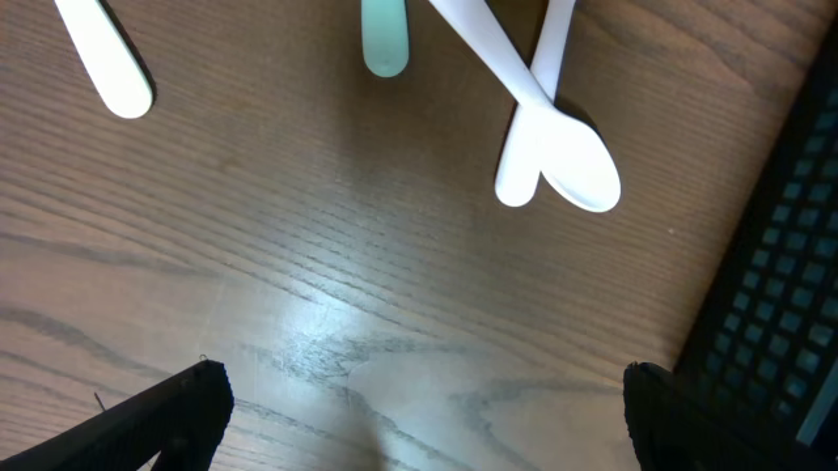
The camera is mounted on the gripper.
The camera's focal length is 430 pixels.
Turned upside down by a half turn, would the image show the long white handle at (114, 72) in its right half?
yes
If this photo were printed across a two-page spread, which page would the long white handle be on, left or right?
left
